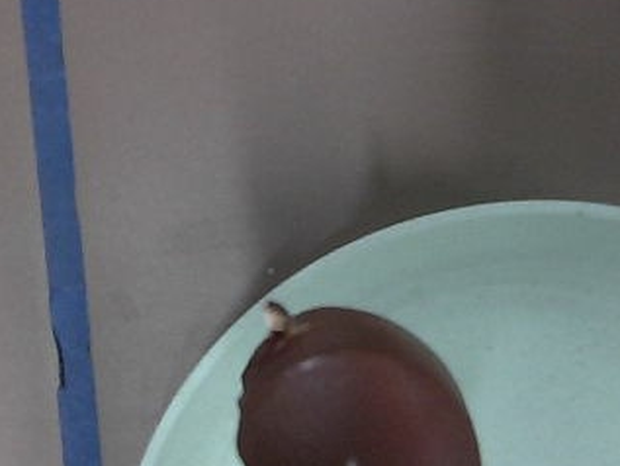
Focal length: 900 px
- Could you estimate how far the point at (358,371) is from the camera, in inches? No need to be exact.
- Estimated at 6 in.
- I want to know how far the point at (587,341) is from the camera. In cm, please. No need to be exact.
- I'd estimate 23 cm.
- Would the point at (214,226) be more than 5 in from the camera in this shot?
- Yep.
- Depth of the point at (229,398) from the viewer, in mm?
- The camera is 220 mm from the point at (229,398).
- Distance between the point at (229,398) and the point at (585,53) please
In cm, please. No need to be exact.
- About 12 cm, straight-line.
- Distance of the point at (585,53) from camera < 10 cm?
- Nope.
